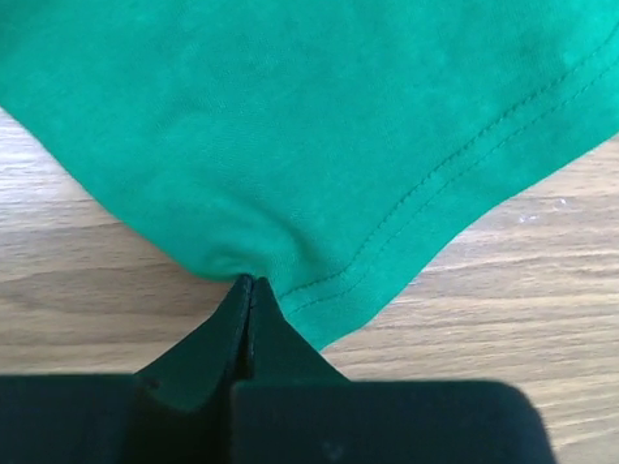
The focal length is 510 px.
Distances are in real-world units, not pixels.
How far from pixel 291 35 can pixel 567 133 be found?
9.1cm

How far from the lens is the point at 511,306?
0.18 metres

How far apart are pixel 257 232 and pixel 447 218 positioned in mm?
60

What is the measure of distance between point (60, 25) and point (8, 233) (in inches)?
2.18

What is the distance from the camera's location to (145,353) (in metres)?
0.15

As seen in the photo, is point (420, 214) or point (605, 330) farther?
point (605, 330)

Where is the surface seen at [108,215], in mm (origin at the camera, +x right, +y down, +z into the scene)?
(-54, -4, 134)

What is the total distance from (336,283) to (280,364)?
0.07 metres

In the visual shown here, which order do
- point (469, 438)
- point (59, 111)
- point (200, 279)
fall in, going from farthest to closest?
point (200, 279), point (59, 111), point (469, 438)

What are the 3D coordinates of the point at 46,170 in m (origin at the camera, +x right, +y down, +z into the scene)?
(-0.067, -0.016, 0.125)

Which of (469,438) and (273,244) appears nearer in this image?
(469,438)

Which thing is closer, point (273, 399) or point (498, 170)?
point (273, 399)

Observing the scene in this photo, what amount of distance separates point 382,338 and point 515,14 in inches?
4.16

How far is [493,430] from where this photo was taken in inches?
1.28

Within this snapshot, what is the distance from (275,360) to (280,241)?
6.6cm

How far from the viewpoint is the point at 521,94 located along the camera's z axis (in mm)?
153

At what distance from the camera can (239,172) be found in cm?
13.8

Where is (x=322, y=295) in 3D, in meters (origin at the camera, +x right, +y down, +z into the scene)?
(0.004, 0.020, 0.160)

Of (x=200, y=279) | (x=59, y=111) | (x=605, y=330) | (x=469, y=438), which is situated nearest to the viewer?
(x=469, y=438)

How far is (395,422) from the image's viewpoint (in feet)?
0.11

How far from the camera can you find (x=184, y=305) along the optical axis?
0.15m

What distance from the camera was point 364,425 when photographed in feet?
0.11

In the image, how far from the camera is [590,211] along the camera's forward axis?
0.583ft
